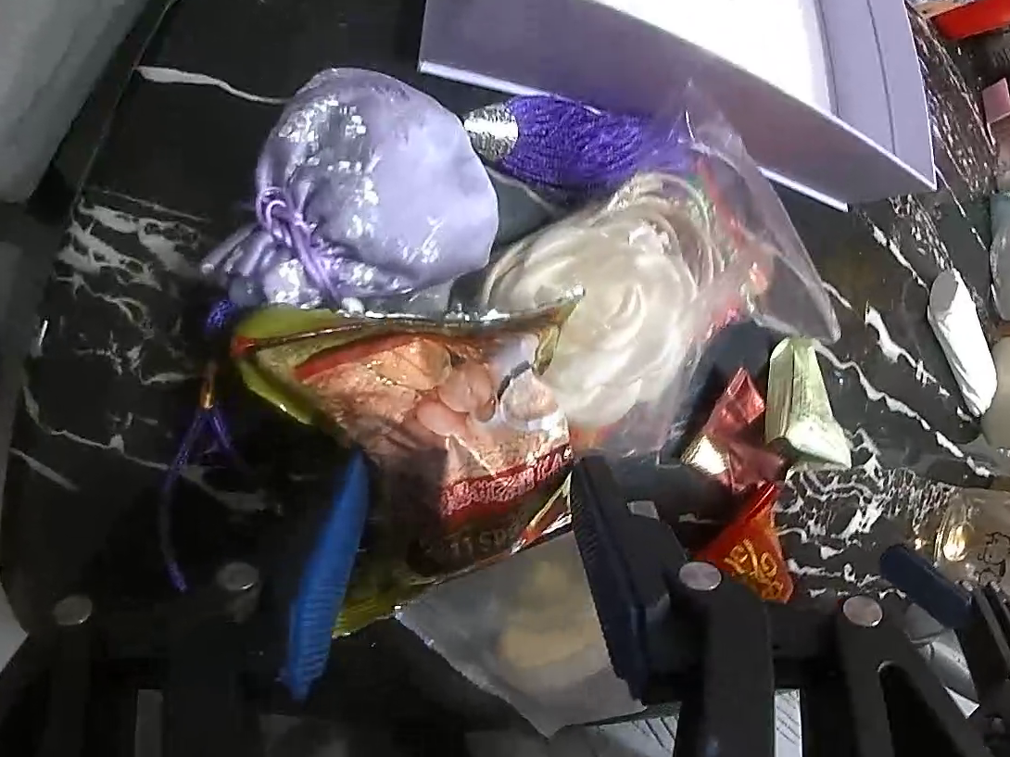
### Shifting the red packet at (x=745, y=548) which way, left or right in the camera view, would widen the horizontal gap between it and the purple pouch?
right

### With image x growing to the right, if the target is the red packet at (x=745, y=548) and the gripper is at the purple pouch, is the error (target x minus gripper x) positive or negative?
positive

